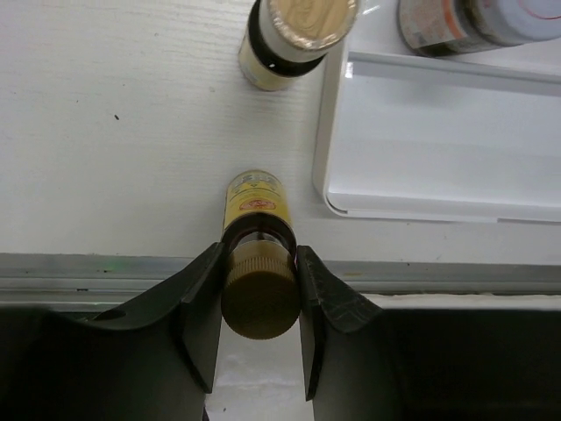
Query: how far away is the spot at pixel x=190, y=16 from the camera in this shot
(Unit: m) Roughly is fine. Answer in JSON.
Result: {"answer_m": 0.23}
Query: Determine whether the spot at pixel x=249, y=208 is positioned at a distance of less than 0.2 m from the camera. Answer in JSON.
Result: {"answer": true}
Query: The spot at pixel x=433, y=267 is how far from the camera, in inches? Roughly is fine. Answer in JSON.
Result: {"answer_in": 12}
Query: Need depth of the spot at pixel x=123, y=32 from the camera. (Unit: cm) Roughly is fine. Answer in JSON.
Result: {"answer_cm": 23}
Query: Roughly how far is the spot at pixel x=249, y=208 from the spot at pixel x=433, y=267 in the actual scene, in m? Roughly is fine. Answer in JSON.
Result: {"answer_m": 0.22}
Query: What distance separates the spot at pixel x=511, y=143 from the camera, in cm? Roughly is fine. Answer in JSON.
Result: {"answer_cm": 28}
